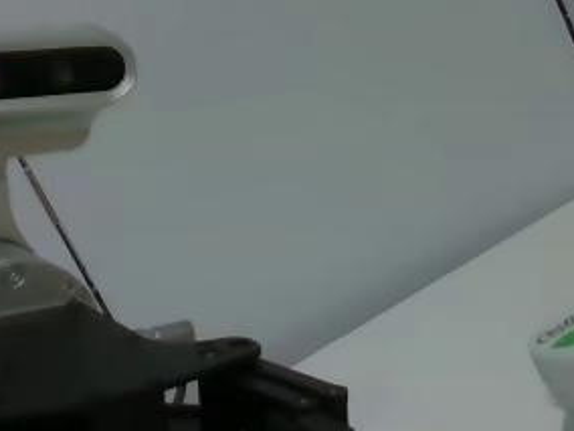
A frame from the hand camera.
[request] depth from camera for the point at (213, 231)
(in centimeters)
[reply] About 87.8 cm from the camera.
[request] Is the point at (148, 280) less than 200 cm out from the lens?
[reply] yep
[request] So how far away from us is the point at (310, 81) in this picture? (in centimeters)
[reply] I'd estimate 87.0 cm.
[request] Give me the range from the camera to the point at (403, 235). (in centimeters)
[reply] 91.8 cm.
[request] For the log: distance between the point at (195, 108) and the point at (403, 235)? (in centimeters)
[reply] About 18.8 cm.
